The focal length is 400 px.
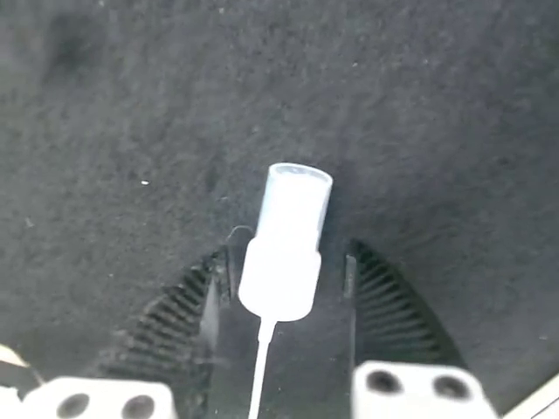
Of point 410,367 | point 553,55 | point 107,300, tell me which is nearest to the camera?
point 410,367

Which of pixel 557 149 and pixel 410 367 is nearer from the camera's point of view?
pixel 410 367

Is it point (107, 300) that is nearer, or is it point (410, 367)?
point (410, 367)

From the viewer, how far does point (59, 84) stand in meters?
0.107

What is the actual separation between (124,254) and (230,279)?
3.6cm

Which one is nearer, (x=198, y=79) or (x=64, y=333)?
(x=198, y=79)

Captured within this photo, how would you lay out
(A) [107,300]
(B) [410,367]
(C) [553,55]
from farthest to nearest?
(A) [107,300]
(C) [553,55]
(B) [410,367]

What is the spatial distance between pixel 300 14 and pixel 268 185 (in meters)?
0.046

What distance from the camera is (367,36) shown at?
0.103 m

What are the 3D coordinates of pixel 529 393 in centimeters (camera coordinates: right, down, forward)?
(10.4, 7.7, 16.0)

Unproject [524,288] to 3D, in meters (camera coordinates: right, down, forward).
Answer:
(0.087, 0.029, 0.138)

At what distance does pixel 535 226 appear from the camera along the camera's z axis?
12.8 cm

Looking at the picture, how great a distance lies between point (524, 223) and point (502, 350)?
0.055 metres

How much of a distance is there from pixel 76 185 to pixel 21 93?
0.029 m

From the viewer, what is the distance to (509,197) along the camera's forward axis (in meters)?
0.124

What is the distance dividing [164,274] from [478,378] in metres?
0.127

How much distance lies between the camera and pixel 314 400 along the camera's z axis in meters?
0.161

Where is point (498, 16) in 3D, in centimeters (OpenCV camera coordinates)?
(5.7, -4.8, 10.2)

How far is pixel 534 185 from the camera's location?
122 mm

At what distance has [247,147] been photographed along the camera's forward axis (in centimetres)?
11.6

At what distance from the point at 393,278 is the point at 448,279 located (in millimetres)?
38

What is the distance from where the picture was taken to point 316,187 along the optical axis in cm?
11.3

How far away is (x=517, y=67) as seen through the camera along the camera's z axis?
107 mm
